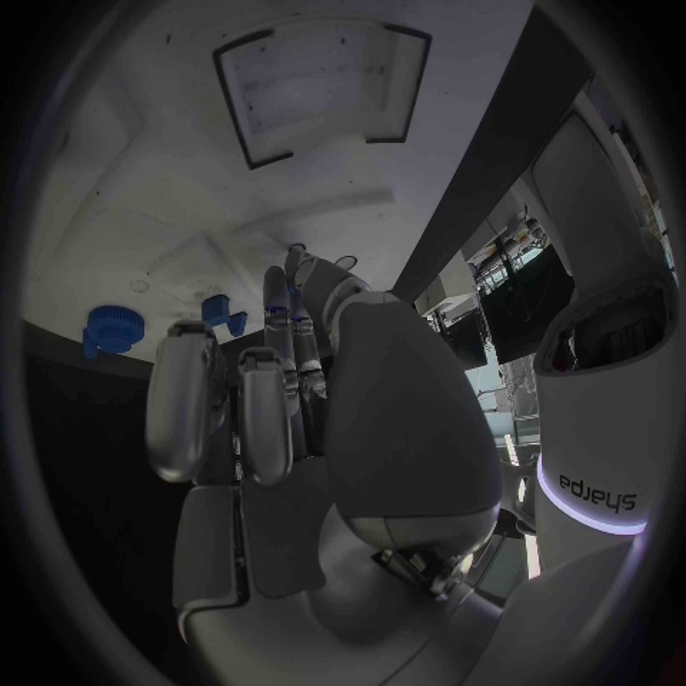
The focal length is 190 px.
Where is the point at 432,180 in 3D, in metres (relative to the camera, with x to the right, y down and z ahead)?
(0.068, -0.094, 0.112)

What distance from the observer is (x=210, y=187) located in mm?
73

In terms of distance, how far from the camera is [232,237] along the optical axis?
0.350 feet

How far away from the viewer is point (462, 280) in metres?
1.392

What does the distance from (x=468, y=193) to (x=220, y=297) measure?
0.757ft

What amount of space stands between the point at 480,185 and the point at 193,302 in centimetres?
26.6

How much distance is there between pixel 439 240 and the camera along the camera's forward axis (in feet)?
0.644

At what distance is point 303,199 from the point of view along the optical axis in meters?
0.103

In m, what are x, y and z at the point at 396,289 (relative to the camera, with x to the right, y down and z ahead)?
(0.093, -0.067, 0.295)

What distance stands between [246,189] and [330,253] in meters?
0.080

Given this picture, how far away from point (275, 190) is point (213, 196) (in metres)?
0.034

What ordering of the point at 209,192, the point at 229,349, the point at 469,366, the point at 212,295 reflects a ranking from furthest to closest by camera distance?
the point at 469,366 → the point at 229,349 → the point at 212,295 → the point at 209,192

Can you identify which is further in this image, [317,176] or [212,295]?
[212,295]

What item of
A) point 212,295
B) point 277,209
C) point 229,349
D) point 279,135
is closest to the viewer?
point 279,135

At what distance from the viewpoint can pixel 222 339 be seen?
244 mm

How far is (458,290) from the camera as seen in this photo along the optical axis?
1.353m

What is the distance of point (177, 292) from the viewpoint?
0.394 ft

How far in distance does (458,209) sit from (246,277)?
7.91 inches

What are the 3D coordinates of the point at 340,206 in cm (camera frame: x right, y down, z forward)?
(0.2, -6.9, 11.2)

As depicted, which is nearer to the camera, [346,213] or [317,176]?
[317,176]

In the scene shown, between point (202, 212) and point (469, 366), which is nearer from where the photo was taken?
point (202, 212)

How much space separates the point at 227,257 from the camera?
118 mm

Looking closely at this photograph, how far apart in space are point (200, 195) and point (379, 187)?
10.6 cm
